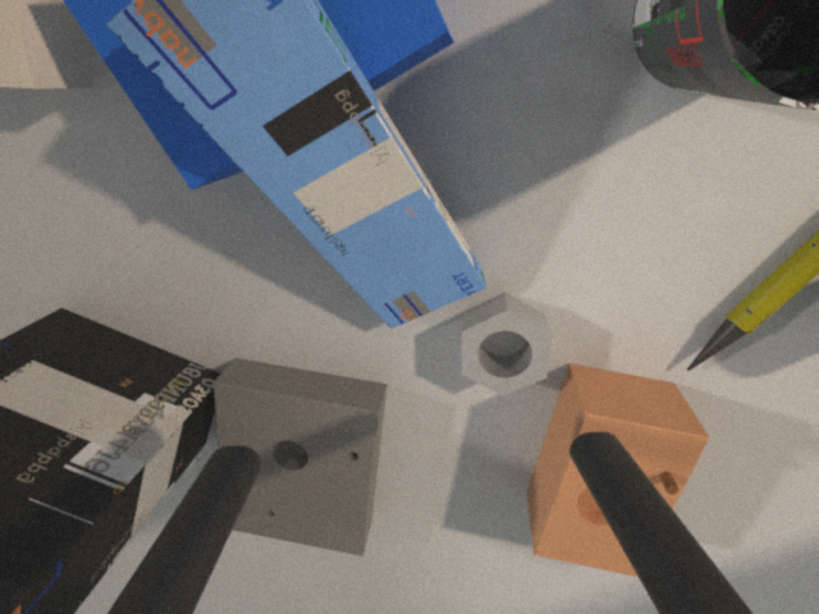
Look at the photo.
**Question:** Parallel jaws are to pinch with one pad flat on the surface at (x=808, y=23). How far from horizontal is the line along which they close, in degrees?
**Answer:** ~3 deg

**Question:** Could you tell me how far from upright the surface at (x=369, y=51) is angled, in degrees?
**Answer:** ~90 deg

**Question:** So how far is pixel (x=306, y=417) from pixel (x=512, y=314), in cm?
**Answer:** ~9.5 cm

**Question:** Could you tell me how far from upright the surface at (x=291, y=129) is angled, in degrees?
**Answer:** ~65 deg

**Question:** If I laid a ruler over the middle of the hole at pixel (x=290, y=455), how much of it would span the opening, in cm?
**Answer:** ~1.6 cm

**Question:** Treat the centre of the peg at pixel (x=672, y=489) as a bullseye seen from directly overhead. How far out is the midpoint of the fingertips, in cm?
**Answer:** ~9.5 cm

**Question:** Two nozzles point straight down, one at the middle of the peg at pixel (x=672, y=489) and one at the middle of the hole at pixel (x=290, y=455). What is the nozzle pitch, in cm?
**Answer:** ~14.8 cm

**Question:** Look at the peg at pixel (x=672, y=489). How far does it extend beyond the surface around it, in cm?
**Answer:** ~0.7 cm

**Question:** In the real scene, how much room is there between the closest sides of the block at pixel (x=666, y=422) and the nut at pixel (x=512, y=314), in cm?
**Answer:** ~1.1 cm

